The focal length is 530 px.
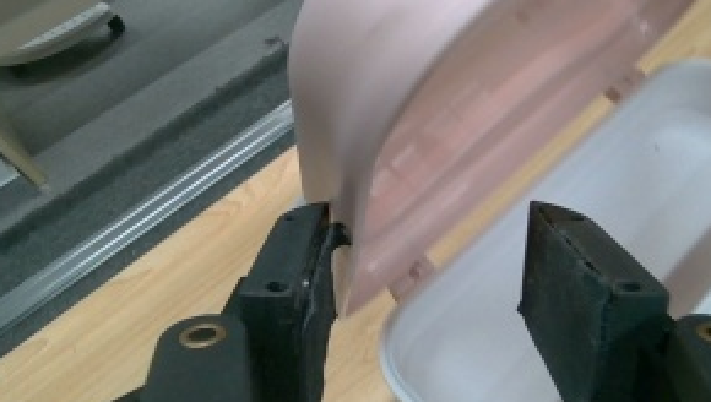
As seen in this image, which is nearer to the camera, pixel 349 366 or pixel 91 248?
pixel 349 366

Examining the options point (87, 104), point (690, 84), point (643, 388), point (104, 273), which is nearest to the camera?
point (643, 388)

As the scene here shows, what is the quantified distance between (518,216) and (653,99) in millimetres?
99

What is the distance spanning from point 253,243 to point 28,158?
4.197ft

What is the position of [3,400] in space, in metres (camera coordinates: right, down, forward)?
(-0.235, 0.134, 0.358)

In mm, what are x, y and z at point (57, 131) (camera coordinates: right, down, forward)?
(-829, -194, 1514)

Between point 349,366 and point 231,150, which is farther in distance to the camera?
point 231,150

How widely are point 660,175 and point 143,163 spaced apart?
1.310 meters

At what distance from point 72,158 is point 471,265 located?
1.453m

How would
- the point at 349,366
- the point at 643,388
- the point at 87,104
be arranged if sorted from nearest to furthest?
1. the point at 643,388
2. the point at 349,366
3. the point at 87,104

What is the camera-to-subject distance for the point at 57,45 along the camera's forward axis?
1645 millimetres

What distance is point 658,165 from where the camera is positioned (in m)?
0.260

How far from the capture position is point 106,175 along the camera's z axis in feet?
4.501

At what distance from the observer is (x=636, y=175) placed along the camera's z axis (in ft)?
0.846

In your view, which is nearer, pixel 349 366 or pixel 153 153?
pixel 349 366

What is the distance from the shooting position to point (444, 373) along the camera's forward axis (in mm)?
214

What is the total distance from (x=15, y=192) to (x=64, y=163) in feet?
0.451

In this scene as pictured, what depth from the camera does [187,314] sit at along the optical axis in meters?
0.372

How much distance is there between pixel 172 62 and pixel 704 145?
156.9cm

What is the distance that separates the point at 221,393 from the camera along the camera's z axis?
0.060 metres

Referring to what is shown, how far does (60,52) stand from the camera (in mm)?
1745

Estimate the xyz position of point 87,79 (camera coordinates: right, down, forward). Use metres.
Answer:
(-0.806, -0.364, 1.635)

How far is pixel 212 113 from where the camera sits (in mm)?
1430
